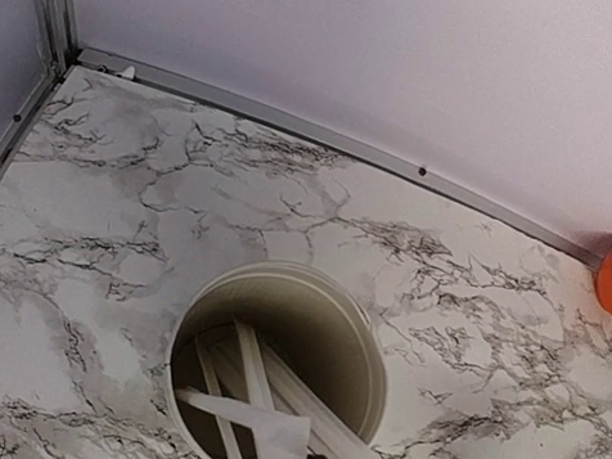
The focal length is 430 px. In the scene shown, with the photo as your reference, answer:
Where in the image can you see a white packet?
(274, 439)

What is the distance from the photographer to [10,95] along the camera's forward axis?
1.224 ft

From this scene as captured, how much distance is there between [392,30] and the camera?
342 mm

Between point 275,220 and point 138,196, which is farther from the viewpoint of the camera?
point 275,220

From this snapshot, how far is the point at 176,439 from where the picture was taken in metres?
0.288

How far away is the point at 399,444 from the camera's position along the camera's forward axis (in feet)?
1.101

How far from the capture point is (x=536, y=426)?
381 millimetres

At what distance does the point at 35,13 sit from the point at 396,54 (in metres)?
0.365

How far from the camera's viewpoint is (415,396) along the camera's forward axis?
0.358 m

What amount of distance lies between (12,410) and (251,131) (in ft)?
1.082

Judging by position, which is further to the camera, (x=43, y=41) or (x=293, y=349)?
(x=43, y=41)

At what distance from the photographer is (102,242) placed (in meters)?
0.332

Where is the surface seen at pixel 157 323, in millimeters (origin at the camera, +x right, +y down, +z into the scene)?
(-116, 73, 320)

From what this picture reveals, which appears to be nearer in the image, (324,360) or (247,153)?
(324,360)

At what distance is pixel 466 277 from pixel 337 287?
0.856 ft

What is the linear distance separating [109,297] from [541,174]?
1.490 ft

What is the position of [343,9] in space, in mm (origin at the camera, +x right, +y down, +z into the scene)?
(32, -186, 336)

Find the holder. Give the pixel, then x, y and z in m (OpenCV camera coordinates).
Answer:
[332, 315], at (0.014, 0.045, 0.226)

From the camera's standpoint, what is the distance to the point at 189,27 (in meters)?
0.383
